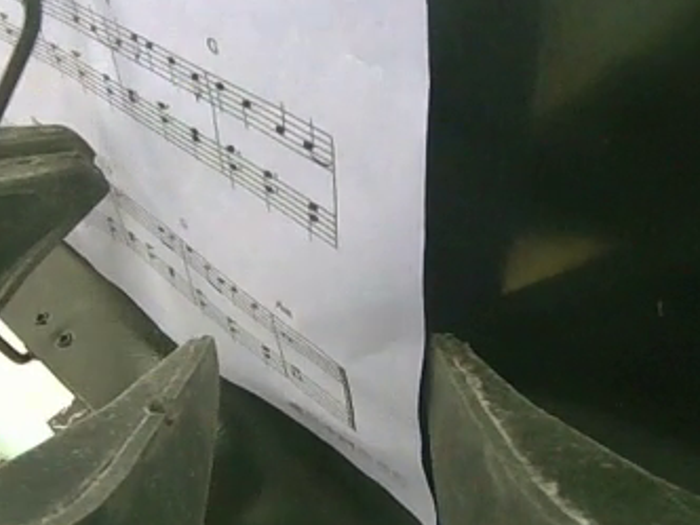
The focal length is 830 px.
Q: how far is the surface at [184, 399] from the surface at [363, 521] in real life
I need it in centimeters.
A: 7.7 cm
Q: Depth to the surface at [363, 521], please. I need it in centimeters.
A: 17.9 cm
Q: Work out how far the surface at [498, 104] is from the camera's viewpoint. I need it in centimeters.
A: 11.1 cm
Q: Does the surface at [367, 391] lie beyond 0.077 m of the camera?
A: yes
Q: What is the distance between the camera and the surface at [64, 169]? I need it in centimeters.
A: 18.0 cm
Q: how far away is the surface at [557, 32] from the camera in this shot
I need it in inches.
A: 3.9 in
